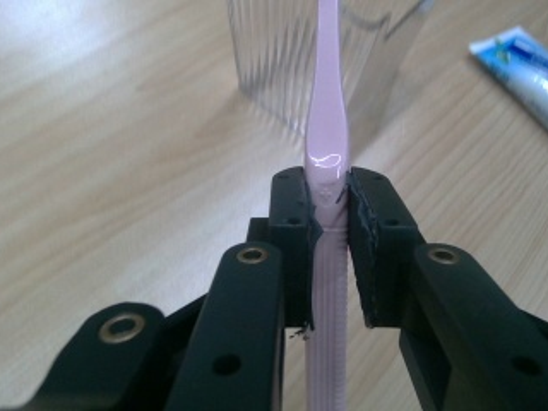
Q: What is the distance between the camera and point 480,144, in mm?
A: 256 mm
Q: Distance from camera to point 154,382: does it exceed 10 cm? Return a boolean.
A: false
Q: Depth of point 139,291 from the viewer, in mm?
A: 209 mm
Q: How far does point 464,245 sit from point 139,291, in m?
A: 0.196 m
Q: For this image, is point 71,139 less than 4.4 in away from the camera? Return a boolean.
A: false
